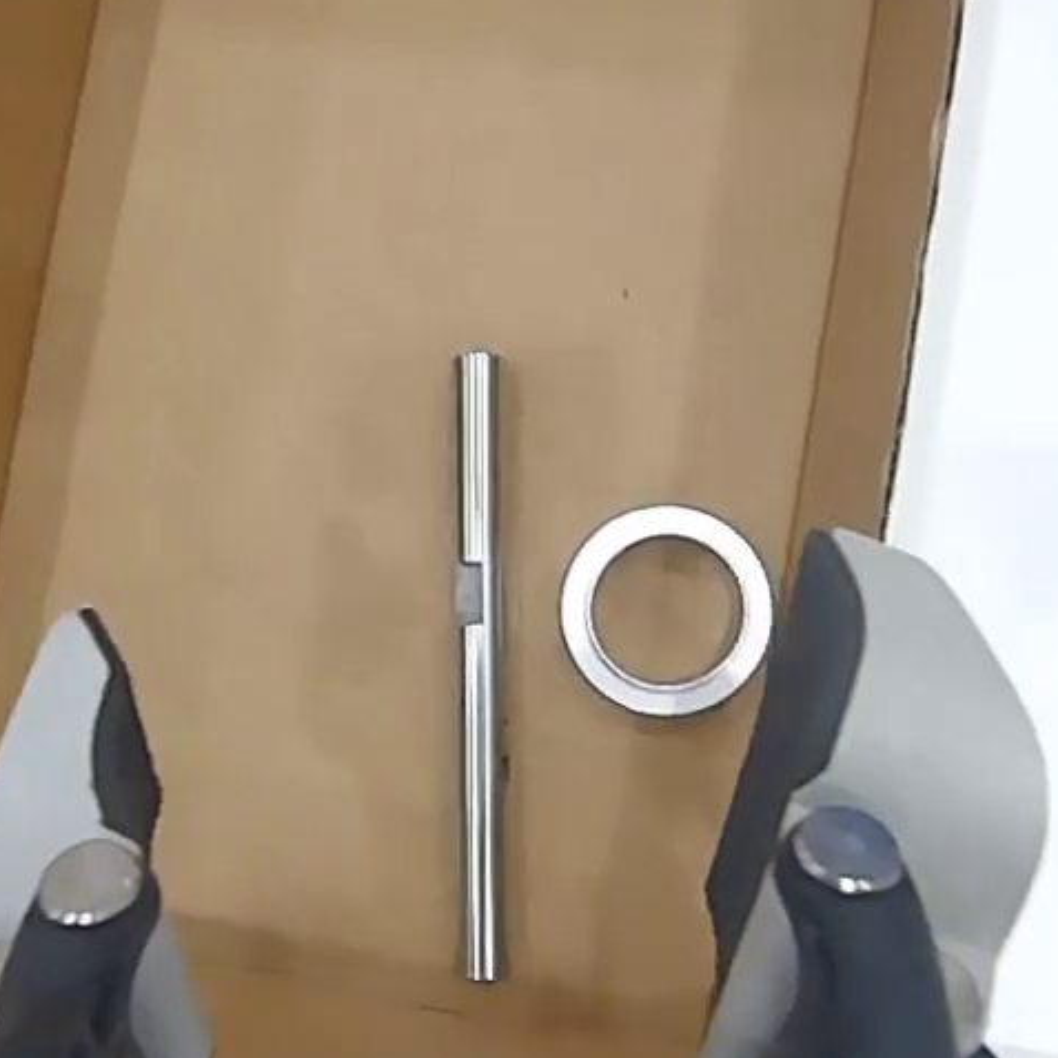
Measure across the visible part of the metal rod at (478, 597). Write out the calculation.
Real size: about 15.3 cm
Edge pixels: (476, 351), (483, 981)
Apparent size = sqrt((483 - 476)^2 + (981 - 351)^2) = 630 px
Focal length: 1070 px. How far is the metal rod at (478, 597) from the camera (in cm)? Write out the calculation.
Depth = focal length * real size / apparent size = 1070 * 15.3 / 630 = 26.0 cm
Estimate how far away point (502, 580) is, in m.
0.26
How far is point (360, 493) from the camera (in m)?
0.28
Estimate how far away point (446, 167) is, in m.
0.28
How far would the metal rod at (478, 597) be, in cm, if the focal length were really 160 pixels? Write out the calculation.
Depth = focal length * real size / apparent size = 160 * 15.3 / 630 = 3.9 cm
